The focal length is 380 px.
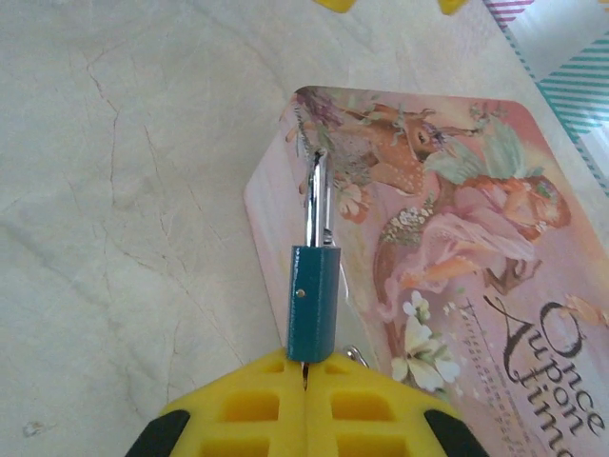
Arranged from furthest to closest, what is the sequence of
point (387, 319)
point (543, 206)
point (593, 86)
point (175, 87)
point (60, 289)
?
point (593, 86), point (175, 87), point (543, 206), point (60, 289), point (387, 319)

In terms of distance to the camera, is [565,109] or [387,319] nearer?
[387,319]

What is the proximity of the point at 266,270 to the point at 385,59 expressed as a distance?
0.805 ft

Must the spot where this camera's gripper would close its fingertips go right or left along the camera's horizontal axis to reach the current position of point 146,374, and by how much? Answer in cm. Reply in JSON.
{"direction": "left", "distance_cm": 7.4}

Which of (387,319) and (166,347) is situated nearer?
(387,319)

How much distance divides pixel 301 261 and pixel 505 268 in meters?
0.137

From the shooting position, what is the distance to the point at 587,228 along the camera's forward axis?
21.6cm

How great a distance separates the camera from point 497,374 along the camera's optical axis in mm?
151

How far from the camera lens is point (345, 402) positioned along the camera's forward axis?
7.2 centimetres

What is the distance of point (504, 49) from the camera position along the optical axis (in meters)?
0.452

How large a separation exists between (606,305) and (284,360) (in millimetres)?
201

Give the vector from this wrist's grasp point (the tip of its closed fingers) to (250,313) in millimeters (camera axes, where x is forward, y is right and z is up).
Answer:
(114, -29, -11)

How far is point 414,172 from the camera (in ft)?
0.568

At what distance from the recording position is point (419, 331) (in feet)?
0.470

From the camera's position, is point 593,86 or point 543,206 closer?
point 543,206

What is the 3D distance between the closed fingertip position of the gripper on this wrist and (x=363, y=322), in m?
0.047

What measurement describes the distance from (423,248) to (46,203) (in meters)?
0.183

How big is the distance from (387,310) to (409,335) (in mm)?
13

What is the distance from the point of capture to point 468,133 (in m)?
0.201

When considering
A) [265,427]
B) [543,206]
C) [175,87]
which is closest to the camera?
[265,427]

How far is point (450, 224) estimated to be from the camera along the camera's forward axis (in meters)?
0.171

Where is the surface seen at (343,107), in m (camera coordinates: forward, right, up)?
(0.169, 0.020, 0.056)

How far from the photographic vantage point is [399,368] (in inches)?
5.28

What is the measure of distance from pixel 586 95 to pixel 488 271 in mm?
413

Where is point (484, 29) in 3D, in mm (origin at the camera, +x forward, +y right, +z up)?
(450, 224, 243)

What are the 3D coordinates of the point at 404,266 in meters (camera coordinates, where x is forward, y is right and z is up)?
(0.151, 0.042, -0.015)

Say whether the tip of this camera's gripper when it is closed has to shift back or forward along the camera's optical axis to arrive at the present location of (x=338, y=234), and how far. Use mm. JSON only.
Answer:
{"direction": "forward", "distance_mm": 50}
